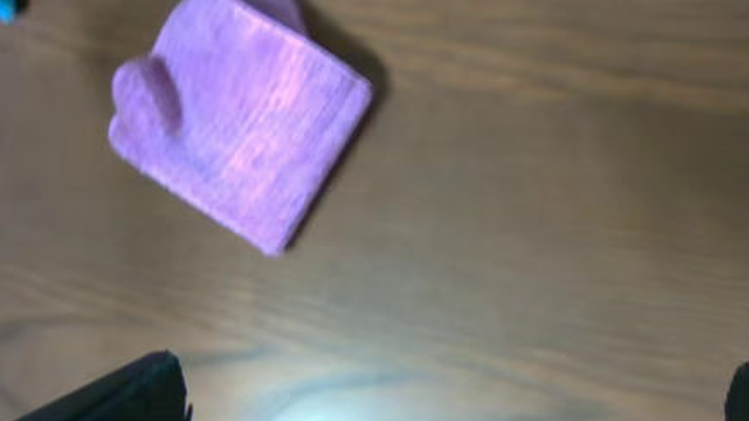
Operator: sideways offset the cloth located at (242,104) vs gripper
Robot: Estimate: 13.4cm left.
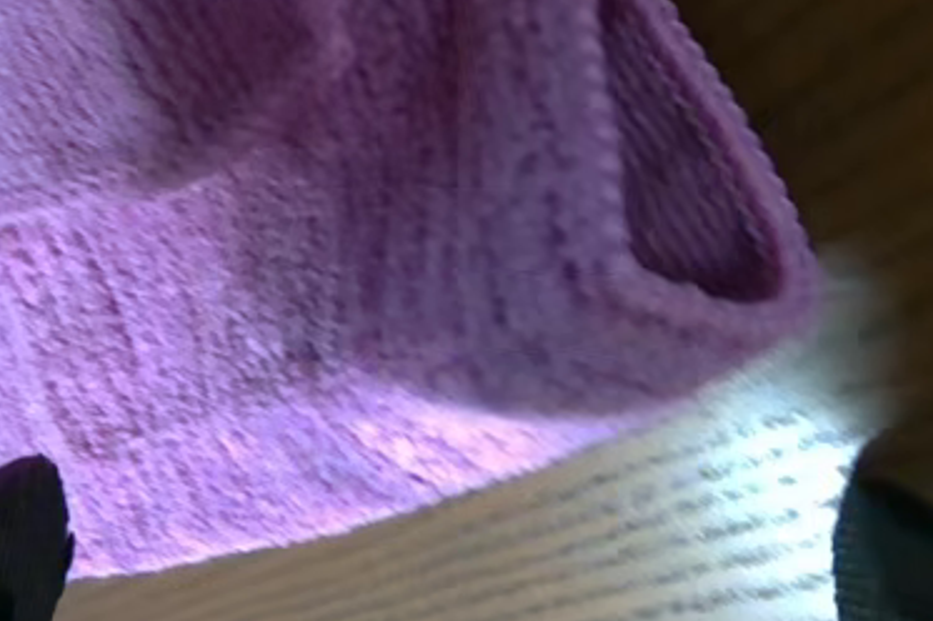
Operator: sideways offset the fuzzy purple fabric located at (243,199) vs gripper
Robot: Estimate: 3.0cm left.
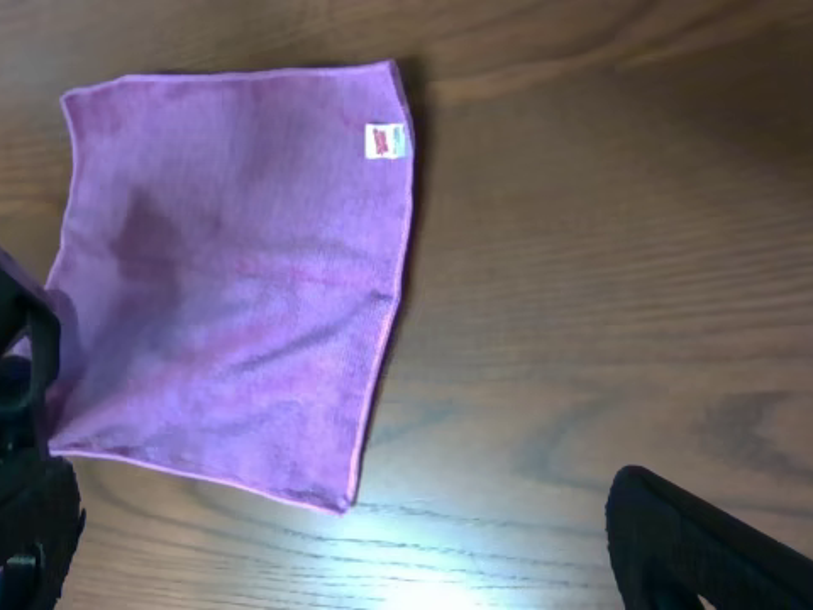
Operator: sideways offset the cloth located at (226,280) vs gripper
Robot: Estimate: 8.2cm left.
